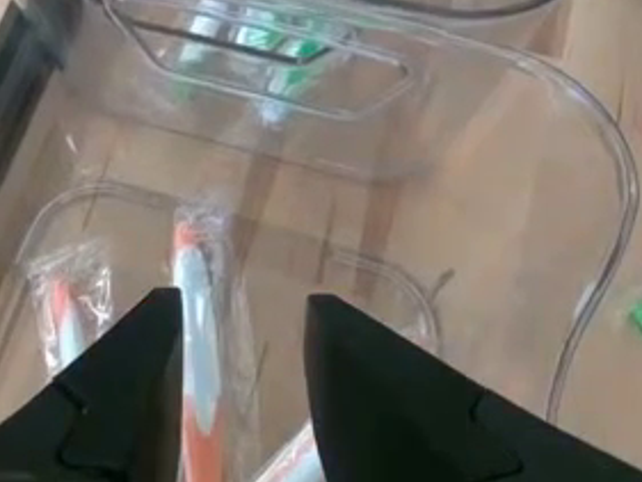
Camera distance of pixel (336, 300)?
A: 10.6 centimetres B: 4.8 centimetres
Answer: A: 10.6 centimetres
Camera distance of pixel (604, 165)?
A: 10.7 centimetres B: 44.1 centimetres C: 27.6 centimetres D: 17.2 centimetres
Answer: C: 27.6 centimetres
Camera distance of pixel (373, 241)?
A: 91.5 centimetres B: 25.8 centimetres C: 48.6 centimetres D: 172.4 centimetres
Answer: B: 25.8 centimetres
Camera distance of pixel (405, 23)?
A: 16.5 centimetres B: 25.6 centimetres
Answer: A: 16.5 centimetres
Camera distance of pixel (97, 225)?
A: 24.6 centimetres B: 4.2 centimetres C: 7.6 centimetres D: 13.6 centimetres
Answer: A: 24.6 centimetres
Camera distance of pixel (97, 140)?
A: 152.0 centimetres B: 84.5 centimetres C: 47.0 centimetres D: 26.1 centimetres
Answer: D: 26.1 centimetres
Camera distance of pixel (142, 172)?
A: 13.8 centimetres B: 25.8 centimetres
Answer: B: 25.8 centimetres
